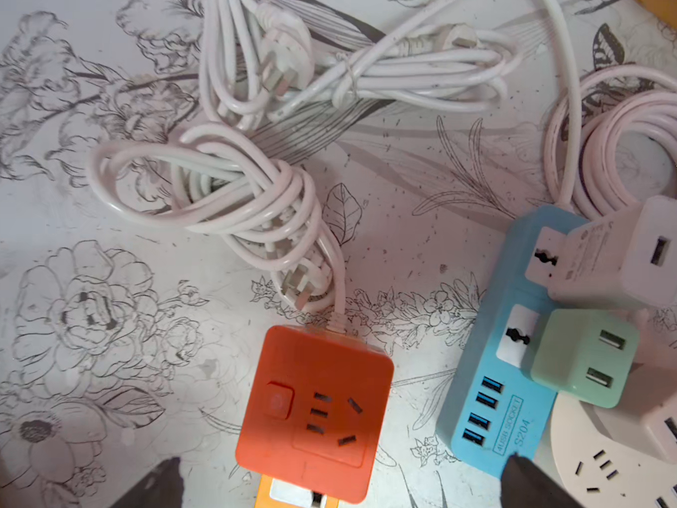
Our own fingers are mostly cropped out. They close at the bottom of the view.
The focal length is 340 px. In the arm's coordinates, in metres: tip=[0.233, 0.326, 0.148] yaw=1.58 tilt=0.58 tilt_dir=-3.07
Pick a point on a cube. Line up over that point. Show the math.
Cube: pixel (317, 409)
Going straight down, the gripper lands at: (348, 427)
Gap right in the picture ~ -0.014 m
Gap up in the picture ~ 0.006 m
Picture right, in the arm's axes = (cos(yaw), sin(yaw)) = (cos(1.58), sin(1.58)) = (-0.009, 1.000)
Picture up, in the arm's axes = (-sin(yaw), cos(yaw)) = (-1.000, -0.009)
Move = gap right * picture right + gap up * picture up = -0.014 * (-0.009, 1.000) + 0.006 * (-1.000, -0.009) = (-0.006, -0.014) m
Target = tip + move = (0.233, 0.326) + (-0.006, -0.014) = (0.227, 0.312) m
Length of the move = sqrt((-0.006)**2 + (-0.014)**2) = 0.015 m
Lined up before the move (within 0.02 m)? 0.015 < 0.02, so yes
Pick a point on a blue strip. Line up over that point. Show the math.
Blue strip: pixel (489, 389)
Going straight down, the gripper lands at: (348, 427)
Gap right in the picture ~ 0.084 m
Gap up in the picture ~ 0.006 m
Picture right, in the arm's axes = (cos(yaw), sin(yaw)) = (cos(1.58), sin(1.58)) = (-0.009, 1.000)
Picture up, in the arm's axes = (-sin(yaw), cos(yaw)) = (-1.000, -0.009)
Move = gap right * picture right + gap up * picture up = 0.084 * (-0.009, 1.000) + 0.006 * (-1.000, -0.009) = (-0.007, 0.084) m
Target = tip + move = (0.233, 0.326) + (-0.007, 0.084) = (0.226, 0.410) m
Length of the move = sqrt((-0.007)**2 + 0.084**2) = 0.084 m
Lined up before the move (within 0.02 m)? 0.084 >= 0.02, so no
